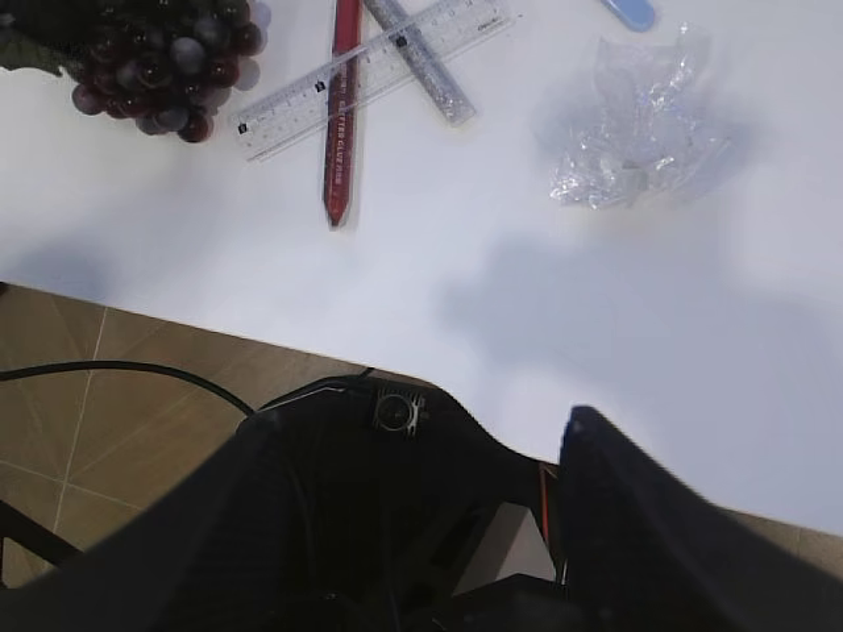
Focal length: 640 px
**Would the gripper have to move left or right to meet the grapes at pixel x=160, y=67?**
left

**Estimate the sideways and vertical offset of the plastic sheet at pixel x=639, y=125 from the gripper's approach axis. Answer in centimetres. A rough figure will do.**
right 10, up 2

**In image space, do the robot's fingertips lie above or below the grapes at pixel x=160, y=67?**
Below.

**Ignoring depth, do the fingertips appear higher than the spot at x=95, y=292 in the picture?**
Nope.

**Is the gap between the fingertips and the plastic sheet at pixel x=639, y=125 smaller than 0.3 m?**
Yep.

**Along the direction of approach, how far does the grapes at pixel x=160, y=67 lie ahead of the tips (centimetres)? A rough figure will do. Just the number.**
26

